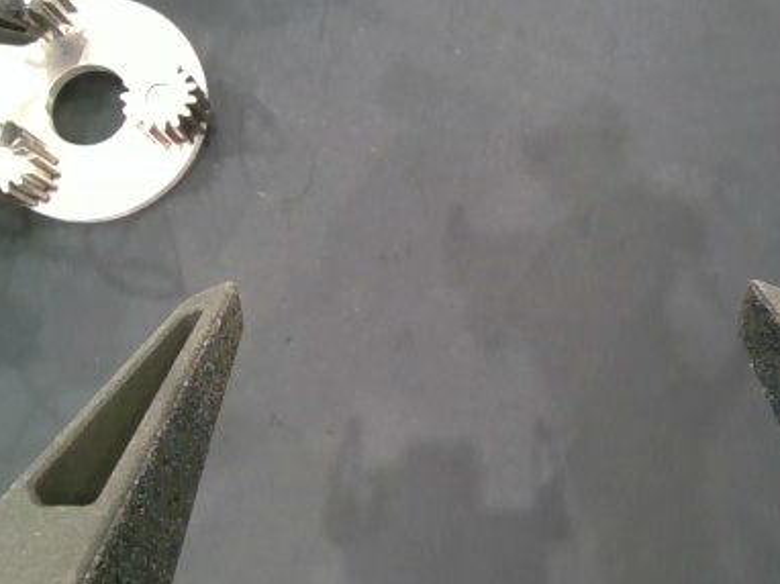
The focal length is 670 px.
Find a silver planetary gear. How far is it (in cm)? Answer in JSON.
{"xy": [168, 109], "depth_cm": 37.5}
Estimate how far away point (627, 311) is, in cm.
37.7
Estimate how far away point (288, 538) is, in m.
0.362
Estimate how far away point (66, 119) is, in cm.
39.4
